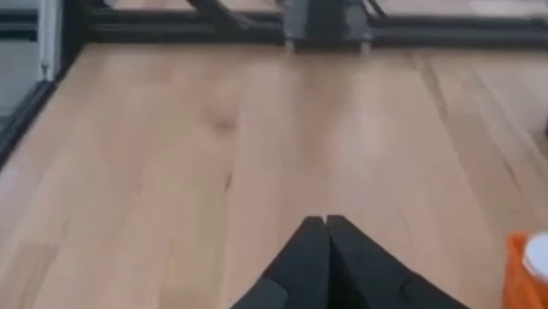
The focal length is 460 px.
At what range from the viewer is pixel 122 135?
0.493 metres

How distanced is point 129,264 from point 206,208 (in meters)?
0.084

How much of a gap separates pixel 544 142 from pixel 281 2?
17.29 inches

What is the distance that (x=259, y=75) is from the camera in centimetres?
59.1

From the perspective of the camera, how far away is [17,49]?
2.112 ft

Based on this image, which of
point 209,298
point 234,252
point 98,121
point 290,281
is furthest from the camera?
point 98,121

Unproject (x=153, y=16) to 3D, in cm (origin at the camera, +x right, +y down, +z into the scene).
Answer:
(-17.6, -20.1, 67.2)

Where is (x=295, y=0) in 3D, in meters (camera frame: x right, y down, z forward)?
(0.032, -0.233, 0.699)

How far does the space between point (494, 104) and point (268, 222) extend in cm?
33.2

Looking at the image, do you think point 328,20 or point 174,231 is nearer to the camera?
point 174,231

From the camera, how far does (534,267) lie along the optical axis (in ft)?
0.977

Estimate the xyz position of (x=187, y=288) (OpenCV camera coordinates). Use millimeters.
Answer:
(-68, 104, 351)

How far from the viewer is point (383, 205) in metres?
0.422

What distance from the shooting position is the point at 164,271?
0.362 meters

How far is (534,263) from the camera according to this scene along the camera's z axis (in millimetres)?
300

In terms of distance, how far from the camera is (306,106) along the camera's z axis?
541 millimetres

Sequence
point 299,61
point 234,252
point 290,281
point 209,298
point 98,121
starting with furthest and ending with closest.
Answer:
point 299,61, point 98,121, point 234,252, point 209,298, point 290,281

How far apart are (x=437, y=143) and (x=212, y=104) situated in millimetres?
259

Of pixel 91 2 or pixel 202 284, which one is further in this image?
pixel 91 2

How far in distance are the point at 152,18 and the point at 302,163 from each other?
35.4cm

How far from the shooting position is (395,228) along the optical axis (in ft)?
1.317

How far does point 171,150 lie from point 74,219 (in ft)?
0.388

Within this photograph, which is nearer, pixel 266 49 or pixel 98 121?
pixel 98 121
